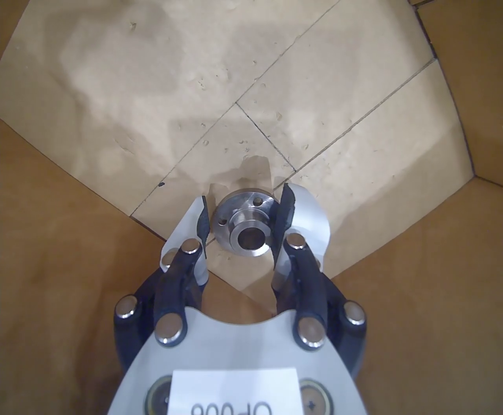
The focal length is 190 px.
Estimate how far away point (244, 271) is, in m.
0.170
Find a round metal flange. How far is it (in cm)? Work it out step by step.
Pixel: (241, 218)
Edge pixels: (237, 254), (249, 188)
Span in the image = √((249 − 237)² + (254 − 188)²) = 67 px
True span ≈ 4.6 cm
Distance = focal length × true span / span in the image = 190 × 4.6 / 67 = 13.0 cm
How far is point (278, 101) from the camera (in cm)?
11.1
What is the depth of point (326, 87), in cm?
10.8
